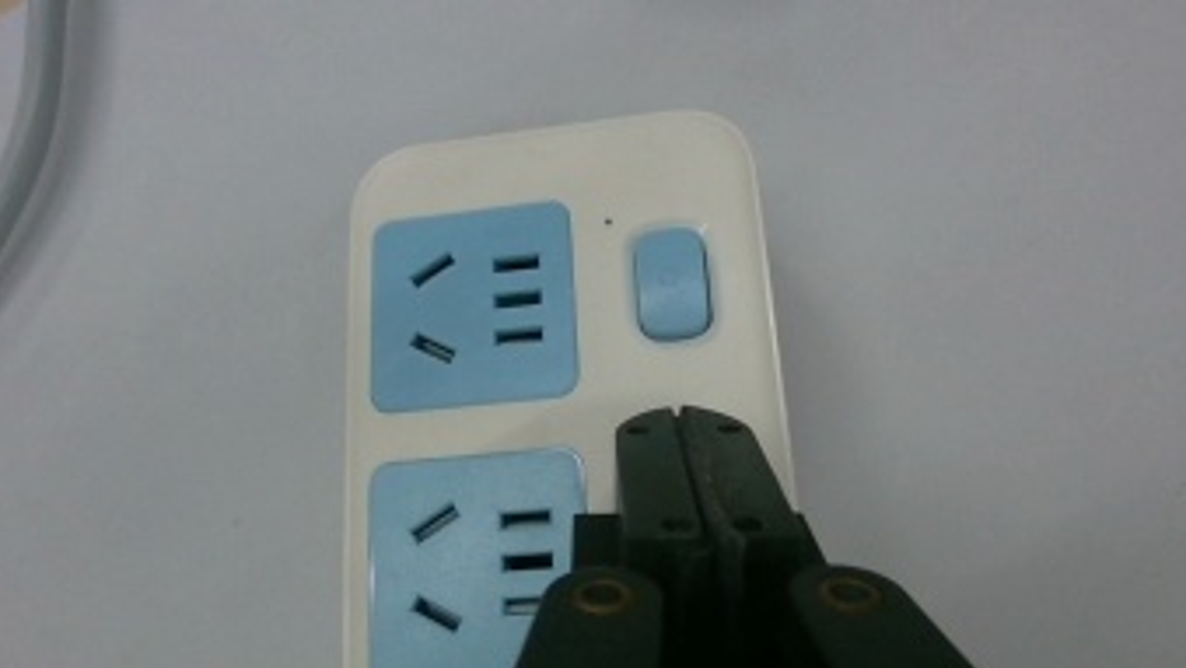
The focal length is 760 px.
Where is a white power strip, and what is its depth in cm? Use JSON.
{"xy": [554, 176], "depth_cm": 12.8}
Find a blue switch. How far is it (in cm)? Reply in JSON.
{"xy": [676, 281], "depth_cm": 12.0}
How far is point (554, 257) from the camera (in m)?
0.12
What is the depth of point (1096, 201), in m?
0.15
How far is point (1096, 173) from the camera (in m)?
0.15
